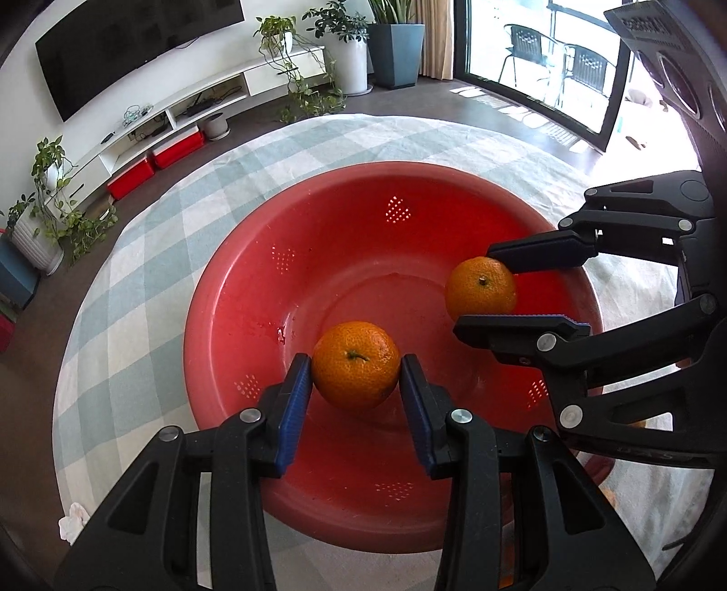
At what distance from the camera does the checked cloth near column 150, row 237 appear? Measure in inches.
Approx. 9.8 in
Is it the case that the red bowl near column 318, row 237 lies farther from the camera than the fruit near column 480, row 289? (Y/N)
Y
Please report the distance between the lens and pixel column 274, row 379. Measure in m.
Approx. 0.140 m
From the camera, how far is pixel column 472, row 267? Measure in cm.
Approx. 12.5 cm
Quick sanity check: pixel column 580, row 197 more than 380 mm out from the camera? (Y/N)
N
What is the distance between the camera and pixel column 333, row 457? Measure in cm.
Approx. 11.0 cm
